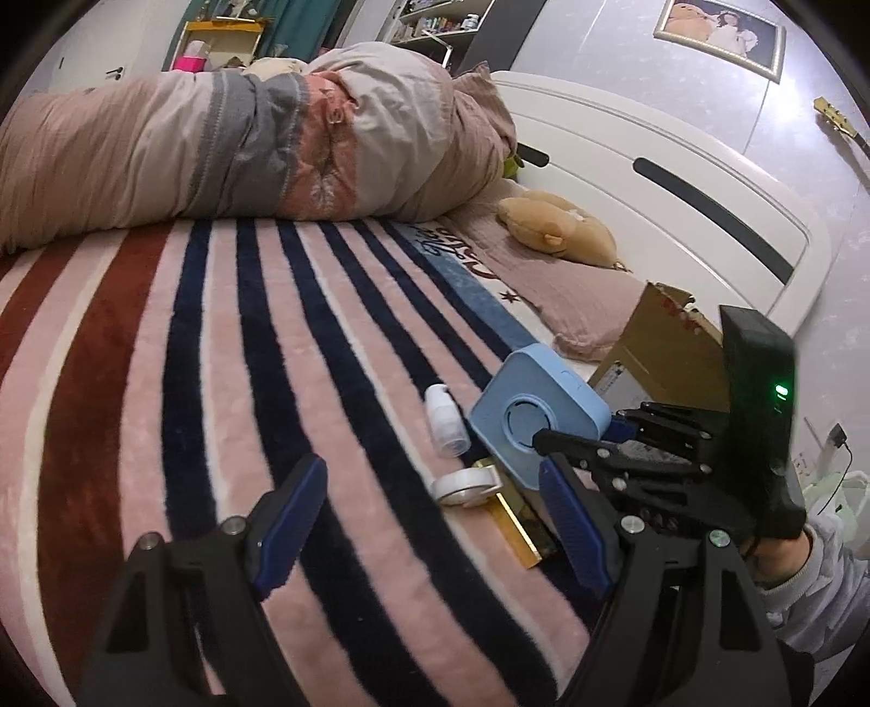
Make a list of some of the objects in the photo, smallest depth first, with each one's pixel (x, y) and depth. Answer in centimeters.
1. white tape roll: [468, 487], 19.0 cm
2. cardboard box: [667, 352], 23.0 cm
3. small white bottle: [451, 438], 24.3 cm
4. pink pillow: [586, 309], 45.7 cm
5. brown plush toy: [545, 222], 51.9 cm

